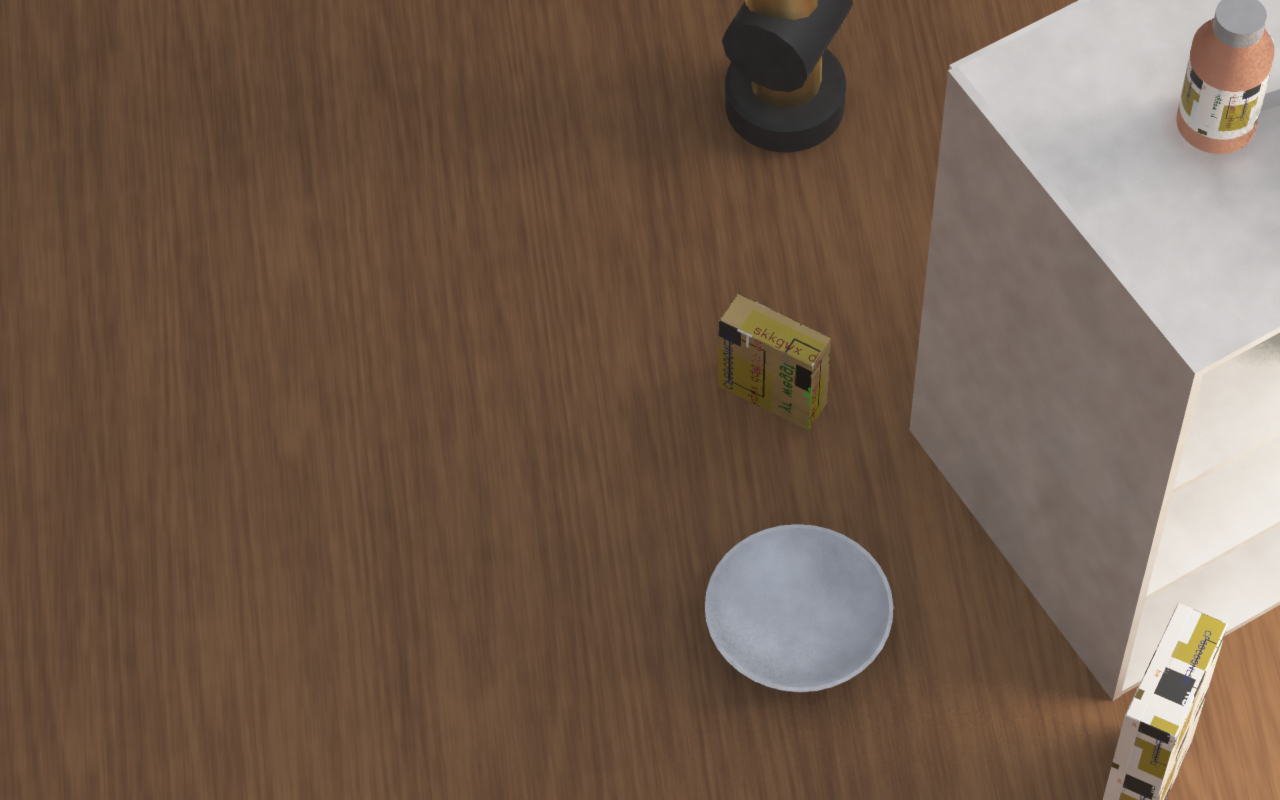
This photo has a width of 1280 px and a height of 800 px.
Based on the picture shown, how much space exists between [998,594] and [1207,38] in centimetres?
54.1

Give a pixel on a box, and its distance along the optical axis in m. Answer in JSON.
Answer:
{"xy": [773, 361], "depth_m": 2.290}

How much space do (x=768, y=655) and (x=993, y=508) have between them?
194mm

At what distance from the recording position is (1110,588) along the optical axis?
2.128 metres

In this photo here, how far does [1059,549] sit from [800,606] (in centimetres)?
19.9

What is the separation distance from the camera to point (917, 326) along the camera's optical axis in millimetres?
2390

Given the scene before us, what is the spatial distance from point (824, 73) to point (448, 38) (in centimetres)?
31.0

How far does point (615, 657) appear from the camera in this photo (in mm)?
2249

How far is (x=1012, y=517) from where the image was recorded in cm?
223.4

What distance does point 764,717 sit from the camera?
2.222m

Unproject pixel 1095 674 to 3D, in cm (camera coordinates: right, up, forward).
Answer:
(32.3, -19.5, 223.0)

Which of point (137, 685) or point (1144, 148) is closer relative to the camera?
point (1144, 148)

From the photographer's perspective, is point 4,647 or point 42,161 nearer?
point 4,647

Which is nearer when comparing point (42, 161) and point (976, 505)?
point (976, 505)

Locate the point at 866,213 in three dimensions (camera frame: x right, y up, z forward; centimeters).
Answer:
(17.6, 14.5, 244.5)

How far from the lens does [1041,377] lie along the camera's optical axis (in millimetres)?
2064

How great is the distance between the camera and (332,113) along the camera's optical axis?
8.218ft

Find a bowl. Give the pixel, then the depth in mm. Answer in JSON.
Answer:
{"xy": [799, 608], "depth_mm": 2262}

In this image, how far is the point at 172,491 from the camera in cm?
232.7
